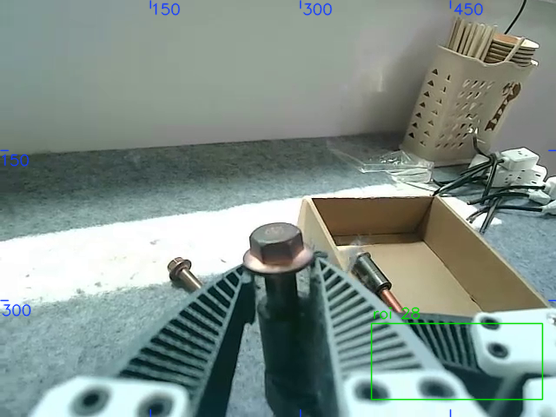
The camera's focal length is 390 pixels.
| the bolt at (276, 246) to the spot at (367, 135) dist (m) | 0.56 |
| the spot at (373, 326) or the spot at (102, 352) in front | spot at (373, 326) |
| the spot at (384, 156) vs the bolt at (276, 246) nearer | bolt at (276, 246) |
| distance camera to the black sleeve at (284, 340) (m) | 0.12 |
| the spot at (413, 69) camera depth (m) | 0.61 |
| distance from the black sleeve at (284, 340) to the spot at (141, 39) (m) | 0.39 |
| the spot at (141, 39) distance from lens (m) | 0.41 |
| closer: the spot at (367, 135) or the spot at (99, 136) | spot at (99, 136) |
